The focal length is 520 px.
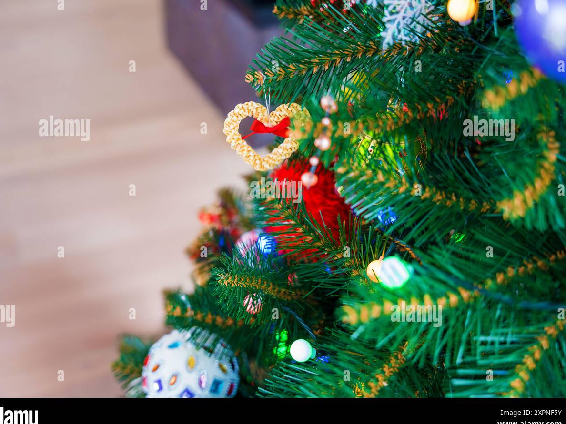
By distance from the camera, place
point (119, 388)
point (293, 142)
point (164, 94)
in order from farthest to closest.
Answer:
point (164, 94) → point (119, 388) → point (293, 142)

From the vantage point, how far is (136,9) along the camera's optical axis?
2.06 m

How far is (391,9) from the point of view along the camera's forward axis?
44 cm

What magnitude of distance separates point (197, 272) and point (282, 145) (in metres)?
0.31

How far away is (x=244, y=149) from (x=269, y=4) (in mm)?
1065

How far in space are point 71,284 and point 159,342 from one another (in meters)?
0.80

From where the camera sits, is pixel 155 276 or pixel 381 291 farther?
pixel 155 276

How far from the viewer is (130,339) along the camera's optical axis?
3.40 feet

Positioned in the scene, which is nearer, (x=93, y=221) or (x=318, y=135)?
(x=318, y=135)

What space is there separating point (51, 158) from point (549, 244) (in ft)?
5.12

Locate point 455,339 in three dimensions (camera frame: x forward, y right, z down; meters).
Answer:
(0.36, 0.12, 0.09)

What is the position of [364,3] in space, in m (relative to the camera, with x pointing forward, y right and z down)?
(0.50, 0.08, -0.20)

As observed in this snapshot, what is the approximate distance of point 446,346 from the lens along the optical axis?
0.43 meters

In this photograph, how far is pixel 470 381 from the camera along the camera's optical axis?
325 millimetres

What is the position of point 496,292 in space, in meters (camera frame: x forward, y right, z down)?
(0.33, 0.13, 0.05)

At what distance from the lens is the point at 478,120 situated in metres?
0.40

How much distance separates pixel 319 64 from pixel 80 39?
1771 mm

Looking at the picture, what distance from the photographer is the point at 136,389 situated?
0.72 metres

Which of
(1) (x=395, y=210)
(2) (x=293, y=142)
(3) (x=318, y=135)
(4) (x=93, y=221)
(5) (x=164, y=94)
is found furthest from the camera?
(5) (x=164, y=94)

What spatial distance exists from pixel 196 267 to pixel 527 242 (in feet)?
3.39

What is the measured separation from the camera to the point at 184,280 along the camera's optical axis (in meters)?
1.37

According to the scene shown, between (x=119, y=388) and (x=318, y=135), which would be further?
(x=119, y=388)

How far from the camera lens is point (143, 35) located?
197cm
